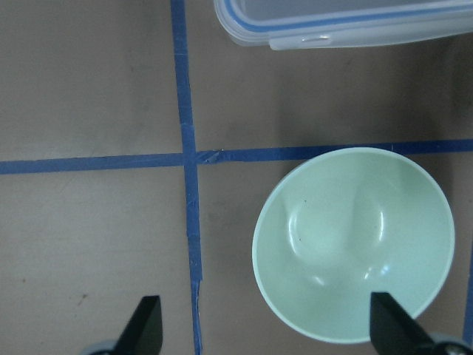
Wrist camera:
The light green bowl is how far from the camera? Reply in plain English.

27.5 cm or so.

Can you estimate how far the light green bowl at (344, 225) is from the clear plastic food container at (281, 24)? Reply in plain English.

Roughly 16.5 cm in a straight line.

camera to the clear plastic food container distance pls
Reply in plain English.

That's 17.7 cm.

